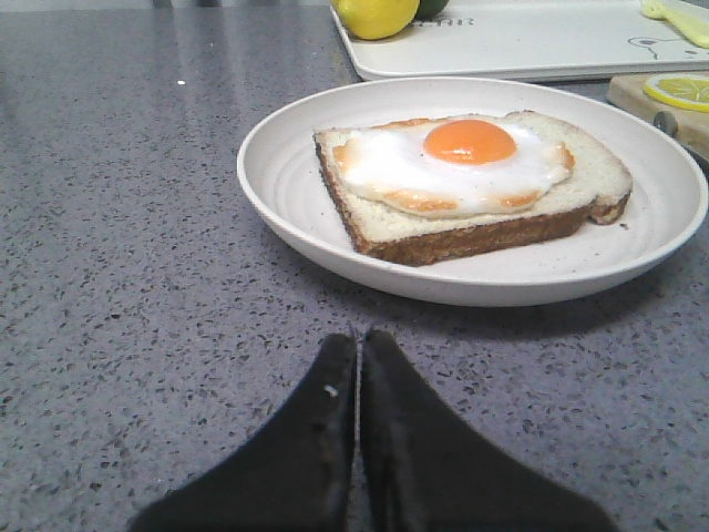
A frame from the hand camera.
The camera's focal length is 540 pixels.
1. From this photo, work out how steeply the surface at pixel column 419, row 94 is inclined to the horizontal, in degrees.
57°
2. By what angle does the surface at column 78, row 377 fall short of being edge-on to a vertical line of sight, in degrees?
90°
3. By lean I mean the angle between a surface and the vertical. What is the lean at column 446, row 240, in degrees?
3°
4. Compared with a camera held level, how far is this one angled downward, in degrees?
37°
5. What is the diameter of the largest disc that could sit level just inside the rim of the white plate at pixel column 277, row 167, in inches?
7.5 inches
